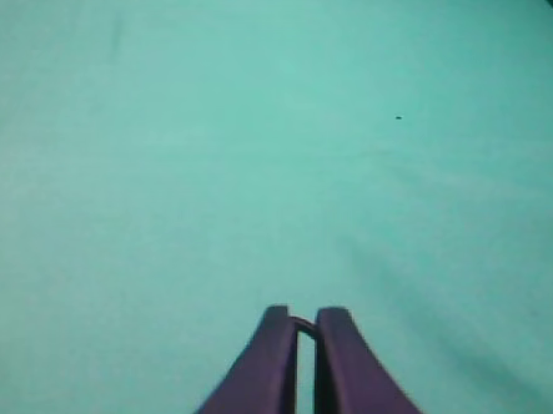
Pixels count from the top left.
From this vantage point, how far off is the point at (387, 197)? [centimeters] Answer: 33.3
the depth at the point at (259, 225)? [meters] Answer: 0.322
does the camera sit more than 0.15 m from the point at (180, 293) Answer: yep
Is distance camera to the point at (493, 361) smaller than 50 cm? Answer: yep
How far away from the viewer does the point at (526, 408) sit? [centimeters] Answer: 24.9
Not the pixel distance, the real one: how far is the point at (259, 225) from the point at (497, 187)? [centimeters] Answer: 13.4
